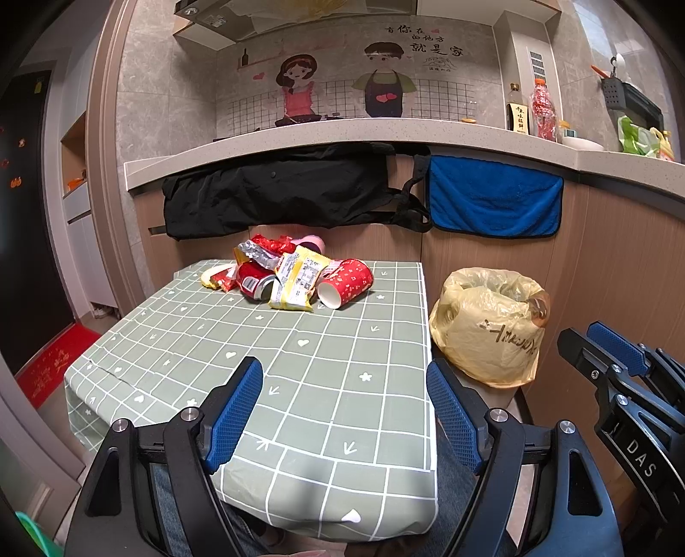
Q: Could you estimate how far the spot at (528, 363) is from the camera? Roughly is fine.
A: 0.41m.
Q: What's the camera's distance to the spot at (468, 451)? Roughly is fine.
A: 0.06m.
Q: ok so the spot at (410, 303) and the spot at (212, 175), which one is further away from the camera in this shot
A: The spot at (212, 175).
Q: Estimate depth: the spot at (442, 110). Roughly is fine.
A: 0.87m.
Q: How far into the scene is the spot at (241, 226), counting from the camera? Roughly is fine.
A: 0.65m.
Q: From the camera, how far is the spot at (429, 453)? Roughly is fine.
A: 0.21m.
